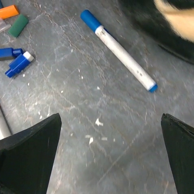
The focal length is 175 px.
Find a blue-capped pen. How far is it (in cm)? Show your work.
Position in the image: (120, 52)
Endpoints: (82, 11), (155, 90)
Apparent size = √((155 − 82)² + (90 − 11)²) = 108 px
Real size ≈ 14.5 cm
Distance = focal length × real size ÷ apparent size = 175 × 14.5 ÷ 108 = 23.5 cm
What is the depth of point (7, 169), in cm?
7.3
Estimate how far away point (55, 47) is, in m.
0.240
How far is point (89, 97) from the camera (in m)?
0.236
